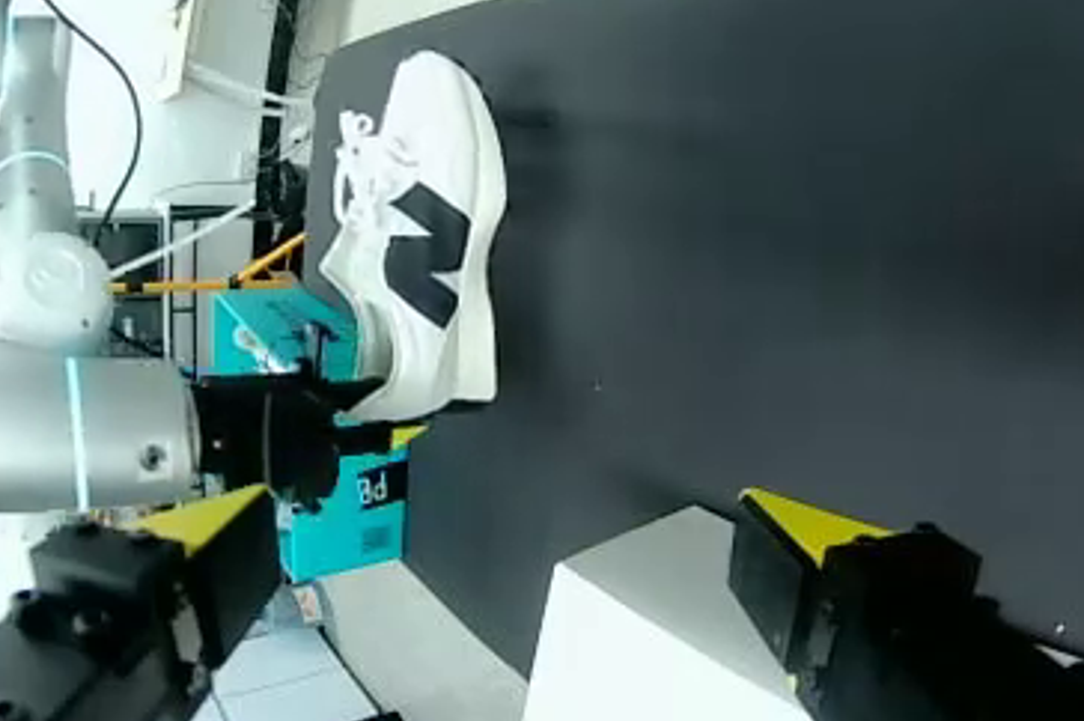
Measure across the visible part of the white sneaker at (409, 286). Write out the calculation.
Real size ≈ 28.4 cm
Edges: (403, 417), (421, 48)
Size in the image = √((421 - 403)² + (417 - 48)²) = 369 px
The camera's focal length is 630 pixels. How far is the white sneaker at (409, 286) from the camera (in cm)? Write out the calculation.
Distance = focal length × real size / size in the image = 630 × 28.4 / 369 = 48.5 cm
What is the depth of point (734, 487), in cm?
40.1
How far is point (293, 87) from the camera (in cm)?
328.8
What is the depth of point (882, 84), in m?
0.314
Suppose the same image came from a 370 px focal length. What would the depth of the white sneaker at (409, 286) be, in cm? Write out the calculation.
Distance = focal length × real size / size in the image = 370 × 28.4 / 369 = 28.5 cm
